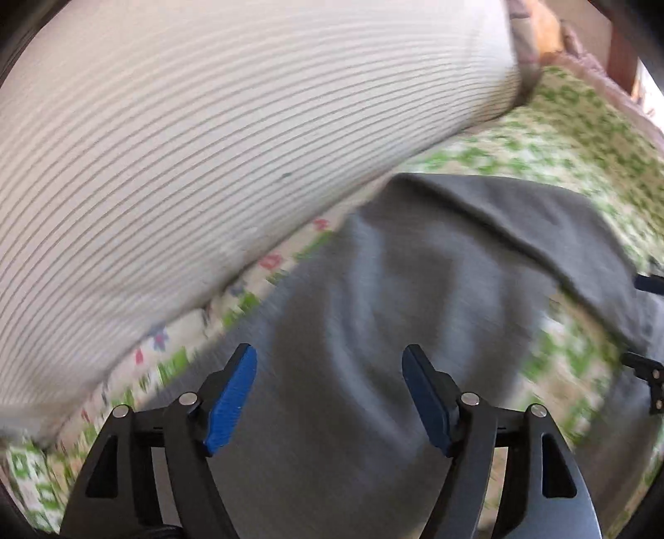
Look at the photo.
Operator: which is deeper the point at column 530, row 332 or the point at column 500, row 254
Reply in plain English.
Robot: Measured from the camera, the farther of the point at column 530, row 332 and the point at column 500, row 254 is the point at column 500, row 254.
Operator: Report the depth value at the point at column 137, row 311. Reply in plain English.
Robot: The camera sees the point at column 137, row 311 at a depth of 21.7 cm.
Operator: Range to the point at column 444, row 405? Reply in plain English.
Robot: Looking through the camera, the point at column 444, row 405 is about 7.1 cm away.
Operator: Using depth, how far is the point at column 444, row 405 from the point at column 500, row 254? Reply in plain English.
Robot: The 3D distance between the point at column 444, row 405 and the point at column 500, row 254 comes to 17.9 cm.
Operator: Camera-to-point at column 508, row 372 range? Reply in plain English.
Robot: In camera coordinates, the point at column 508, row 372 has a depth of 15.7 cm.
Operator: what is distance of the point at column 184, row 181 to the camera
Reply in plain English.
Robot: Relative to the camera, the point at column 184, row 181 sits at a depth of 17.4 cm.
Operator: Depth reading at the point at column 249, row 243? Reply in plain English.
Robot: The distance between the camera and the point at column 249, row 243 comes out to 26.5 cm.
